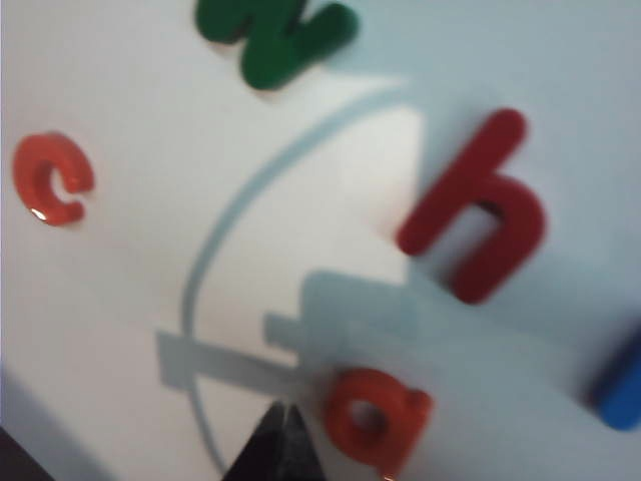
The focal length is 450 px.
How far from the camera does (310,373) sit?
0.111 m

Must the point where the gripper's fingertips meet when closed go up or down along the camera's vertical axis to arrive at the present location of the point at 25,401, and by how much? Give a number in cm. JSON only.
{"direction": "down", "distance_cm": 2.1}

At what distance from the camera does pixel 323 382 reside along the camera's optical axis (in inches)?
4.34

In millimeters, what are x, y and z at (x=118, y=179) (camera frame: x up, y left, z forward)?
(15, 53, 117)

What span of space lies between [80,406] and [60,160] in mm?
84

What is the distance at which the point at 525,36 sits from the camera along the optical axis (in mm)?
75

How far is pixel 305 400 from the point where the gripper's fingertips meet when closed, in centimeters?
1.9

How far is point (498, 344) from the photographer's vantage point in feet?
0.298

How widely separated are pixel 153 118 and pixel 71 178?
0.029 m

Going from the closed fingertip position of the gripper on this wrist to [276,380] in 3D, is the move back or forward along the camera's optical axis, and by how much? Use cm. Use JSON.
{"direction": "forward", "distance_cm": 2.0}

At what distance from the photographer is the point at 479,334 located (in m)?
0.092

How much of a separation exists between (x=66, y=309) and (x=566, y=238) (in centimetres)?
13.7

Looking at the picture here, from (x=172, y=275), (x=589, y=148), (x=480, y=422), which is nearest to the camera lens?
(x=589, y=148)

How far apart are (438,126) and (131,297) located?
0.094m

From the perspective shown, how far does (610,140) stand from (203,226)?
8.5 cm

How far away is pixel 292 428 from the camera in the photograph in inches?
3.43

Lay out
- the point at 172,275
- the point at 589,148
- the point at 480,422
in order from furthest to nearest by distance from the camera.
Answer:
1. the point at 172,275
2. the point at 480,422
3. the point at 589,148

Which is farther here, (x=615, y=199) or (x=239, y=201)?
(x=239, y=201)

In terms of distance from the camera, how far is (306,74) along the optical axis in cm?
9.1

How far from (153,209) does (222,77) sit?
39 mm

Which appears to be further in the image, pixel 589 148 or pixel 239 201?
pixel 239 201

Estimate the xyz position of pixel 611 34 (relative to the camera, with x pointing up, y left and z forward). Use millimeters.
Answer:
(32, -44, 70)

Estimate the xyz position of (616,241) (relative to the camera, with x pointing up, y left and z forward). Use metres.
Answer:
(0.000, -0.049, 0.078)

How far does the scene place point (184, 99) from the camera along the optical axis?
0.338 feet

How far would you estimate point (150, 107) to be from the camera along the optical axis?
0.107m

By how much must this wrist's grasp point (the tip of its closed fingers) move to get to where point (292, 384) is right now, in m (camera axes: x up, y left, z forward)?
(0.001, -0.001, 0.018)

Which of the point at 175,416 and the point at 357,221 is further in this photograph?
the point at 175,416
